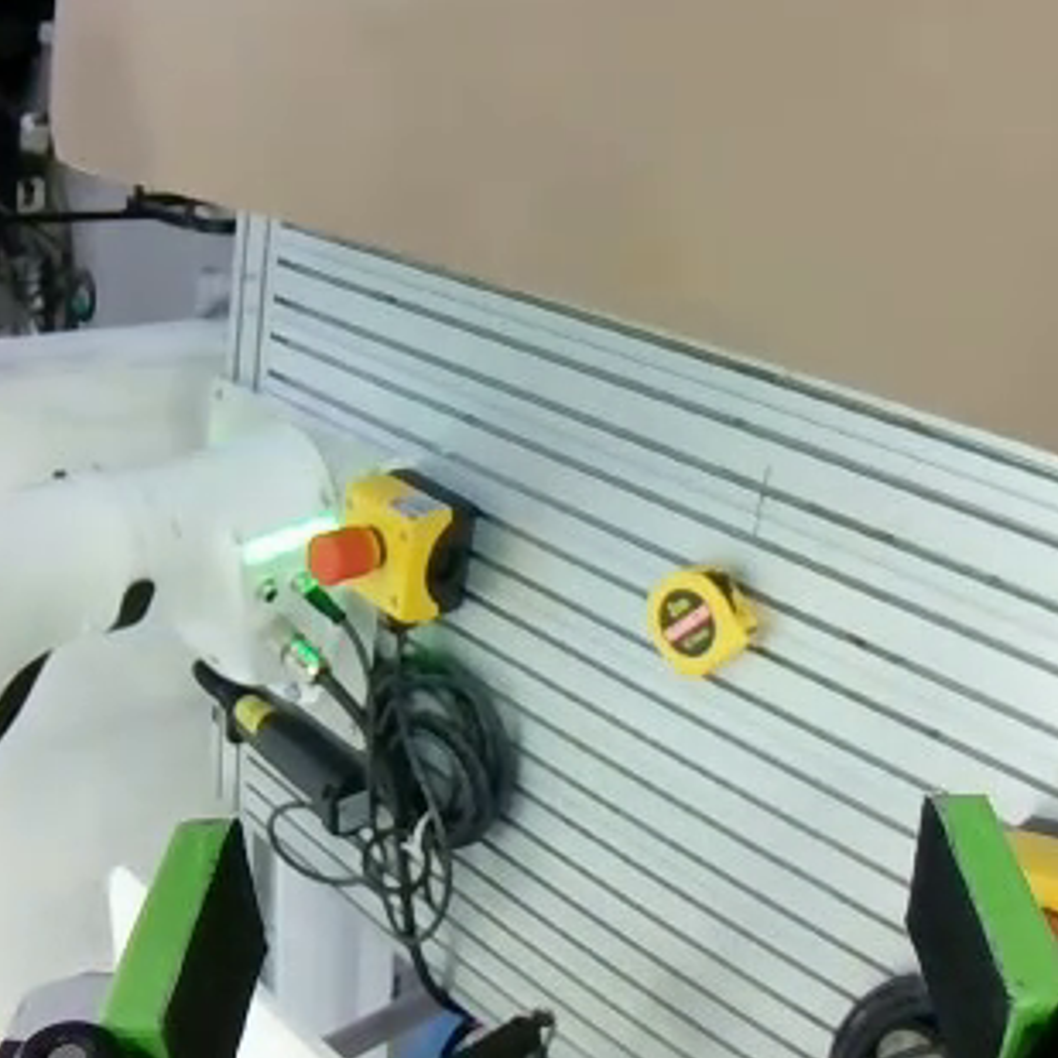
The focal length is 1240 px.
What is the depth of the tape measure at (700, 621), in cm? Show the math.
Real size ≈ 5.6 cm
Edge pixels: (671, 577), (726, 660)
Apparent size = √((726 - 671)² + (660 - 577)²) = 100 px
Depth = focal length · real size / apparent size = 1240 · 5.6 / 100 = 69.4 cm
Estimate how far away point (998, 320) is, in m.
0.419
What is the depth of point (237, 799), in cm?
110.2
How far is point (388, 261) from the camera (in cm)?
85.6
